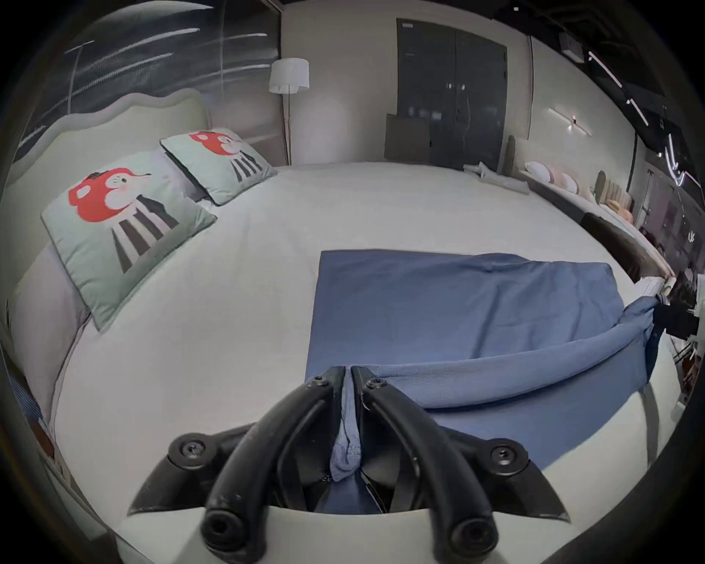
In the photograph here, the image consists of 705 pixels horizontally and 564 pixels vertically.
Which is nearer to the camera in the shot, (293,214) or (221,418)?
(221,418)

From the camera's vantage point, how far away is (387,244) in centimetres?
35.5

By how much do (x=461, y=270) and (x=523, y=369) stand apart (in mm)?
180

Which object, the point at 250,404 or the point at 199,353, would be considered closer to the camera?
the point at 250,404

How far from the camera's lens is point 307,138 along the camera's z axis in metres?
2.094

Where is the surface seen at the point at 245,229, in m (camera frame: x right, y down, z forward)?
(-0.246, -0.119, 0.427)

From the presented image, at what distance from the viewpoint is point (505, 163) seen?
2035 millimetres

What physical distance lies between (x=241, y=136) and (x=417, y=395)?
6.721 ft

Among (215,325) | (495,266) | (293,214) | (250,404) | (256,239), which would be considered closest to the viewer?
(250,404)

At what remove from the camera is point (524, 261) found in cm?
29.9

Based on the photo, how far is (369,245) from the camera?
35.4 cm

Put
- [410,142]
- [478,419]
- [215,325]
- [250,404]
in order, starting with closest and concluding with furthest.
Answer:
[478,419], [250,404], [215,325], [410,142]

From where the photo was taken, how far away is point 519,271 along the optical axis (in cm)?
27.9

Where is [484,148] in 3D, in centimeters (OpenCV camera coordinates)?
(172.2, -175.3, 202.8)

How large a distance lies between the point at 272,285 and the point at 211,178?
0.605 meters

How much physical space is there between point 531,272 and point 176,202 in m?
0.776

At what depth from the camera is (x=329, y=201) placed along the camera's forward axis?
532 mm

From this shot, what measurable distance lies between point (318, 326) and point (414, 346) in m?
0.107

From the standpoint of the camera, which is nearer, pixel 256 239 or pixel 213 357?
pixel 213 357

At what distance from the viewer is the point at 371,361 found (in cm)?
19.4

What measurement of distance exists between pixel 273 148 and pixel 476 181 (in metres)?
2.062

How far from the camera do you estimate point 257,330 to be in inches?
8.78

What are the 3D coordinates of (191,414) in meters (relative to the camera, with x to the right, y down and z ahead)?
(-0.164, 0.135, 0.139)
